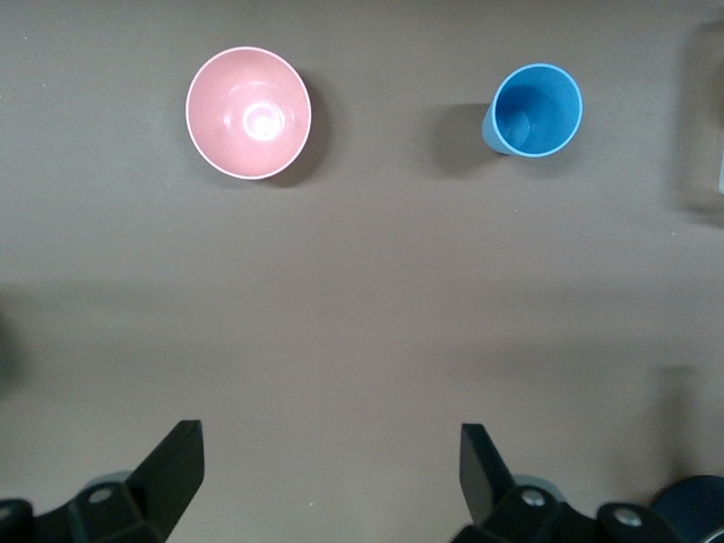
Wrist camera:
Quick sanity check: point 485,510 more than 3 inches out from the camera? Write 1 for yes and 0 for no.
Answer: 1
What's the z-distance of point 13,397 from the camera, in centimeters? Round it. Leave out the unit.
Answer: 59
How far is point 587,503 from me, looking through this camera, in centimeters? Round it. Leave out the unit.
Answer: 58
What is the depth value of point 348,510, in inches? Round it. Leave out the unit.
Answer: 23
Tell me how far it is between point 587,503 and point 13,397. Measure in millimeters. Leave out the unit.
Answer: 787
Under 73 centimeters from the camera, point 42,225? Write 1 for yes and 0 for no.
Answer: 1
